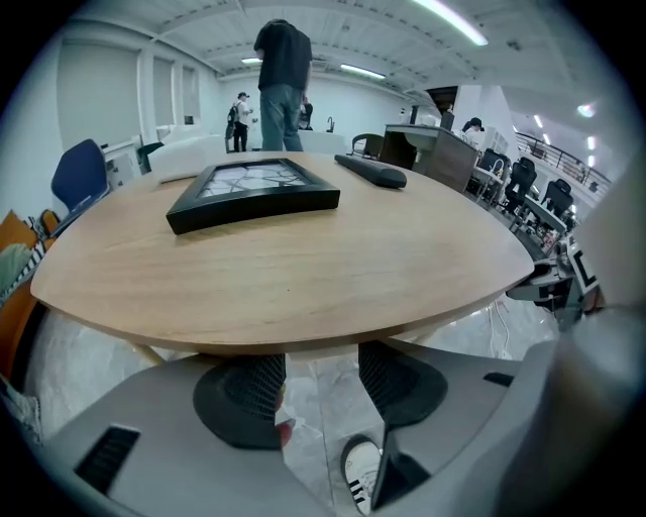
Guess how far the spot at pixel x=333, y=282 is from the lens.
1: 0.060 metres
2: 0.042 metres
Answer: 1
I want the one farther from the camera, the spot at pixel x=288, y=184 or the spot at pixel x=384, y=142.
1: the spot at pixel x=288, y=184
2: the spot at pixel x=384, y=142
Answer: 2
How much distance separates the camera from the spot at pixel x=443, y=160?
1: 0.764 metres
2: 1.615 metres
3: 0.362 metres
Answer: 1
Estimate depth: the spot at pixel x=200, y=246.
1: 0.066 metres
2: 0.198 metres
3: 0.114 metres
Answer: 1
